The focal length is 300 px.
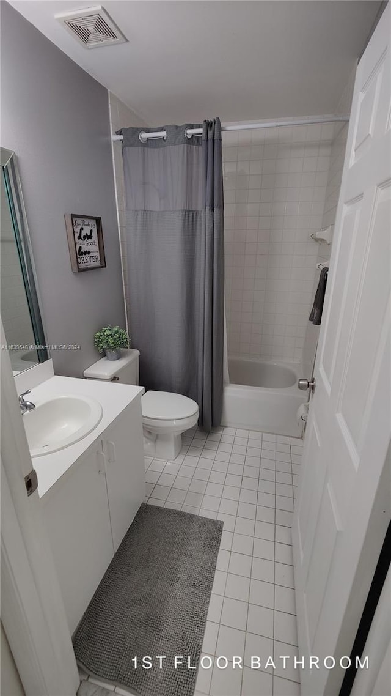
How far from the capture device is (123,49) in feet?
4.84

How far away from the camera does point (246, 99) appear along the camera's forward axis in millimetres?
2018

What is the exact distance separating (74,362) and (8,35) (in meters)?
1.46

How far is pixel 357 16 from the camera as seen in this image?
1.27 metres

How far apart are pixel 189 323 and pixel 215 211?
2.50 feet

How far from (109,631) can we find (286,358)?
7.75 feet

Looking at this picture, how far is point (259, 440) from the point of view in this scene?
2.30m

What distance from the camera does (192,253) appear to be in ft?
6.80

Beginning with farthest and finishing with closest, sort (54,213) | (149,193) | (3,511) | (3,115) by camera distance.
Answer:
(149,193)
(54,213)
(3,115)
(3,511)

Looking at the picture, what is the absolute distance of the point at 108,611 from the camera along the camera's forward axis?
4.08 feet

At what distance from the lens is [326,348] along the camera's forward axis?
111cm

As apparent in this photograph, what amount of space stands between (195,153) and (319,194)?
116cm

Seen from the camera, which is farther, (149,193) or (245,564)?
(149,193)

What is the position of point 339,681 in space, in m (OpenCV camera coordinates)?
(0.36, 0.82, 0.75)

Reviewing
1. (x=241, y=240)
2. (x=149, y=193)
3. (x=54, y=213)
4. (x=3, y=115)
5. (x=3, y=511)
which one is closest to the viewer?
(x=3, y=511)

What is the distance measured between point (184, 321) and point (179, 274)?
326 millimetres

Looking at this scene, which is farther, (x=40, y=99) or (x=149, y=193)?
(x=149, y=193)

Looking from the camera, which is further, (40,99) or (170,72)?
(170,72)

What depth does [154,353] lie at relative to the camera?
7.59ft

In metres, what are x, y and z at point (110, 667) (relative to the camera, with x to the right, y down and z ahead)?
(-0.30, 1.13, 1.08)

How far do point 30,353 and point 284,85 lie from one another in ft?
6.95

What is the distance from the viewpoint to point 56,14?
1243mm

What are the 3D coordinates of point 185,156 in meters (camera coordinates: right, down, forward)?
(-0.06, -1.20, 1.91)
